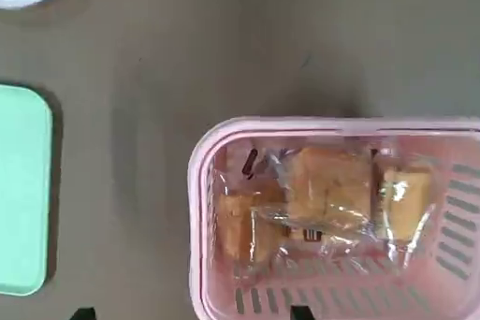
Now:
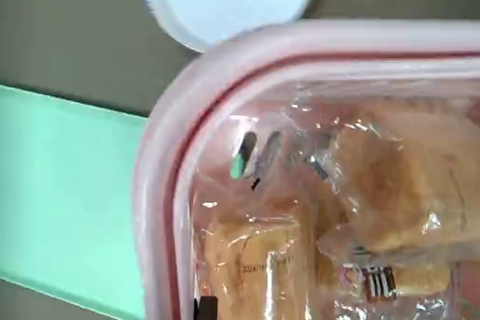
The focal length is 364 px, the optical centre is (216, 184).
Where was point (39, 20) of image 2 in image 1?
out of view
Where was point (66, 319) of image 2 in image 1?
out of view
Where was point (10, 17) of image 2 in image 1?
out of view
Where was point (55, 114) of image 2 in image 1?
out of view
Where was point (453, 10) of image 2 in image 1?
out of view
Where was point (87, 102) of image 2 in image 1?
out of view
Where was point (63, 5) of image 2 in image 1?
out of view
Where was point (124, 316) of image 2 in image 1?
out of view
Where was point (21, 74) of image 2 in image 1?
out of view
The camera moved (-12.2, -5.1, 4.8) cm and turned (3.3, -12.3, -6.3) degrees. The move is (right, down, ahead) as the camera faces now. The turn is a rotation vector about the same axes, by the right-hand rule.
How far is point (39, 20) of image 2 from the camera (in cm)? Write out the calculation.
In image 1: out of view, so can't triangulate
Depth ≈ 45.1 cm
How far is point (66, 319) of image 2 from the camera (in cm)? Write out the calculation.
In image 1: out of view, so can't triangulate
Depth ≈ 50.9 cm
